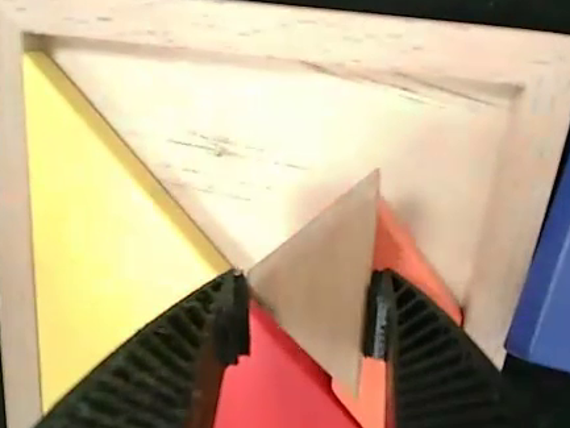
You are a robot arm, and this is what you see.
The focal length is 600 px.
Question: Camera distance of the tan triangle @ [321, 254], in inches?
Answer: 4.5 in.

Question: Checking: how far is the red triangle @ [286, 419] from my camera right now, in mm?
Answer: 150 mm.

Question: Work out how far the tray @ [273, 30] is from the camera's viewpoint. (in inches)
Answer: 4.8 in.

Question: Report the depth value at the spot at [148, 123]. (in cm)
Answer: 13.7 cm.

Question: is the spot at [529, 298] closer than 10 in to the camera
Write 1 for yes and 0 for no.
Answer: 1

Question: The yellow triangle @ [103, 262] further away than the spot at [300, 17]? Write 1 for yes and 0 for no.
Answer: 1

